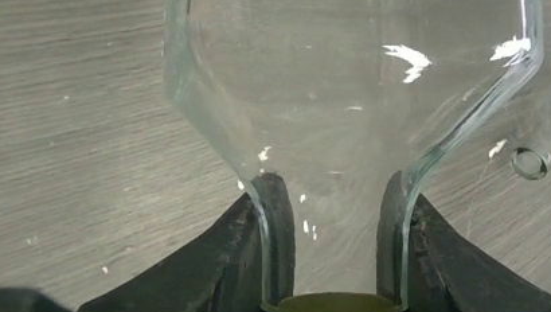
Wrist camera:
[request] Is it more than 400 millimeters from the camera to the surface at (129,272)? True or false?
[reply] False.
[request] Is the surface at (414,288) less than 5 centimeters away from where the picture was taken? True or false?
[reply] False.
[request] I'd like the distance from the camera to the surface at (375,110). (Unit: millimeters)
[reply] 97 millimeters.
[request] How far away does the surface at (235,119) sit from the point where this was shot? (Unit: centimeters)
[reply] 10.0 centimeters.
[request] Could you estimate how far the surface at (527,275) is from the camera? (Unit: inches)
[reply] 17.9 inches.
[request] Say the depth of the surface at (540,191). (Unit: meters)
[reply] 0.479 meters.
